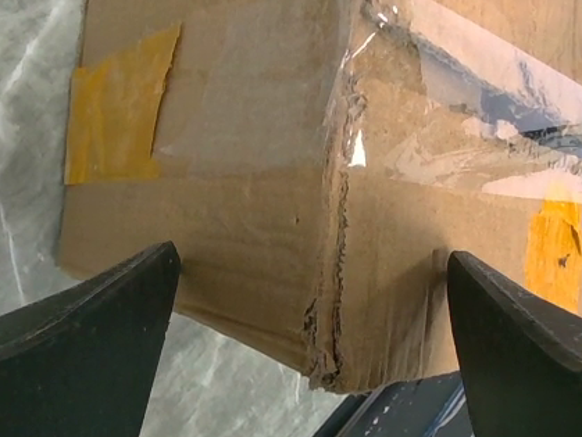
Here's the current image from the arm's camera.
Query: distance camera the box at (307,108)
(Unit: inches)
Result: approximately 5.0 in
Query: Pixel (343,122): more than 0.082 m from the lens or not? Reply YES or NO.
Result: YES
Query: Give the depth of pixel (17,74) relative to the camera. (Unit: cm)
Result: approximately 24.1 cm
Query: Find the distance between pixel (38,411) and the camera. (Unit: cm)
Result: approximately 8.6 cm
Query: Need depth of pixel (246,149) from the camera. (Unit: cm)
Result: approximately 14.4 cm
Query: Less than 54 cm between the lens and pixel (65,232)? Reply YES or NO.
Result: YES
